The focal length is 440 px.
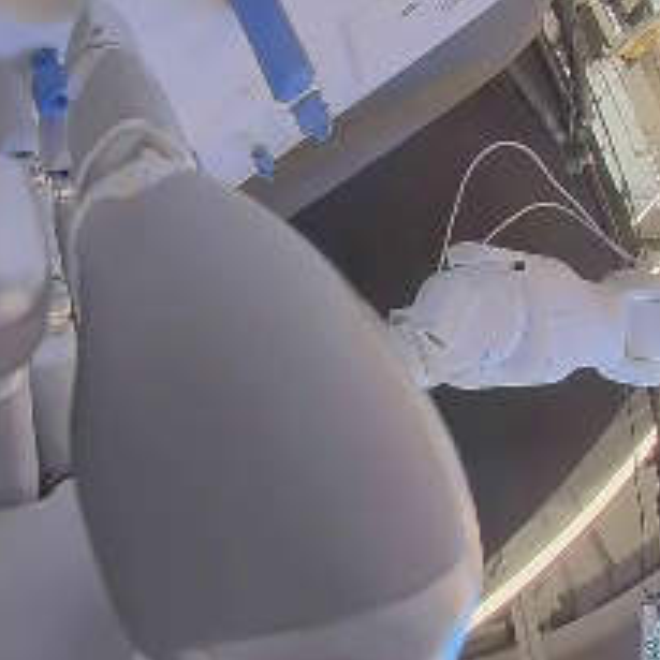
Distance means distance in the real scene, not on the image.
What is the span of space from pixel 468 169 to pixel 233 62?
0.67m

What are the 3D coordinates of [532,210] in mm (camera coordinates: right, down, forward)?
(397, -159, 805)

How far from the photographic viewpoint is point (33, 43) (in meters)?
0.10

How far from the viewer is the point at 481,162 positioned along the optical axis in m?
0.78

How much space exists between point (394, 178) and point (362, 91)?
0.45 metres

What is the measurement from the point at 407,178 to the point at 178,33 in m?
0.68

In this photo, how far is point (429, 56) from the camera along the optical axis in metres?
0.39

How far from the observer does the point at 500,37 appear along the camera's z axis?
494 millimetres

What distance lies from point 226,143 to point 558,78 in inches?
29.67

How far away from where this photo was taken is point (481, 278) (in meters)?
0.40

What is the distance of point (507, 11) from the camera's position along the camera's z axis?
41.0cm

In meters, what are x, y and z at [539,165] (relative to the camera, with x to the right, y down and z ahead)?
(0.408, -0.221, 0.779)

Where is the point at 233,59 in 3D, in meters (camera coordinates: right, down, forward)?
(-0.044, -0.107, 0.192)

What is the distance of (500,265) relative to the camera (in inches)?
16.61

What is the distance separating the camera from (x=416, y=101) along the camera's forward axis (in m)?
0.53

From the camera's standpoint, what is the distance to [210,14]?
0.15m
